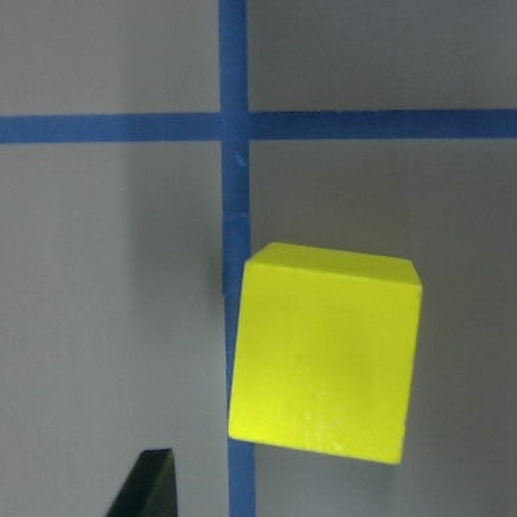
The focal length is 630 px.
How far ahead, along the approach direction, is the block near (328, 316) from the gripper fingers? approx. 1.5 centimetres
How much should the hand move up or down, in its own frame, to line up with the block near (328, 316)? up: 3.4 centimetres
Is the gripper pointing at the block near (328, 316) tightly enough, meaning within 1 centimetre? no
